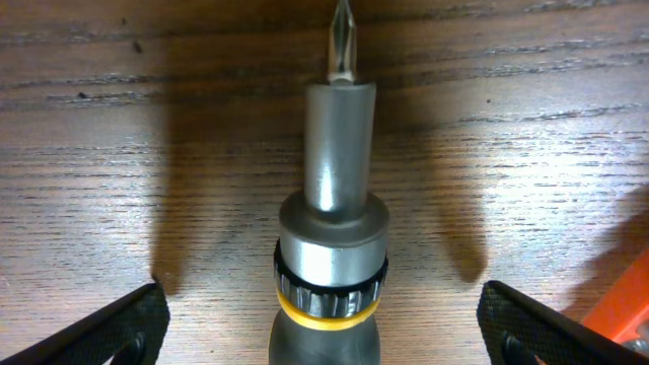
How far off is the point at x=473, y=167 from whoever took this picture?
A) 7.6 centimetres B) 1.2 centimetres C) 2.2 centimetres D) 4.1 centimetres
A)
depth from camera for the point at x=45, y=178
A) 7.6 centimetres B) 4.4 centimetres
A)
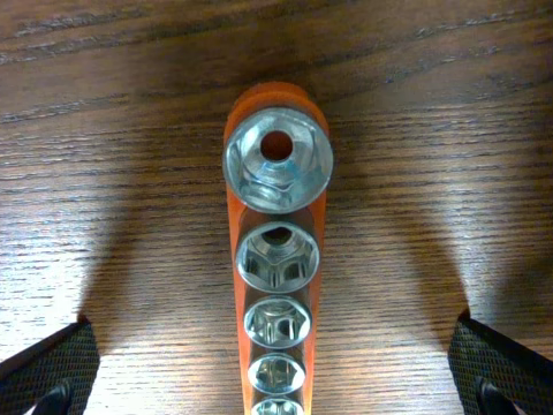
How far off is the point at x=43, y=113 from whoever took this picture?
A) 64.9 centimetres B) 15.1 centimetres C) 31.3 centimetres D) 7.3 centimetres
D)
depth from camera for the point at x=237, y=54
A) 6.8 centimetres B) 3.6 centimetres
A)
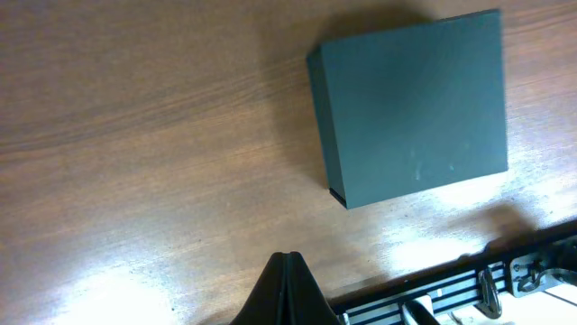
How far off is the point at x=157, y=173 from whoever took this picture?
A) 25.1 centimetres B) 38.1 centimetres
B)
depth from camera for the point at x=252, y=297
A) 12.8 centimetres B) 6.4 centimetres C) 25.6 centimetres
B)
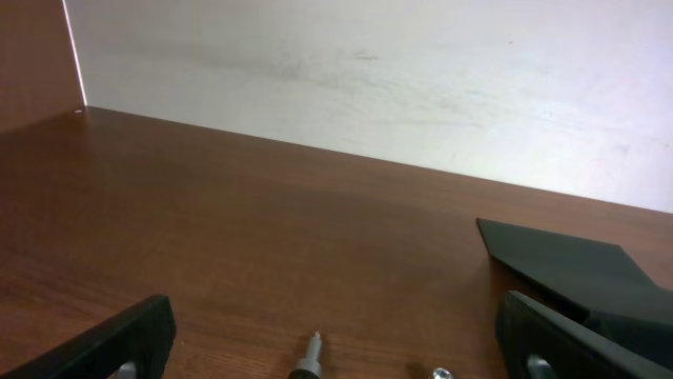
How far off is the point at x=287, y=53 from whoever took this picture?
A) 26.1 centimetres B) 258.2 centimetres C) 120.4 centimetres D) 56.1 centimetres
D)
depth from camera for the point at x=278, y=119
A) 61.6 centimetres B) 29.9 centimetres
A)
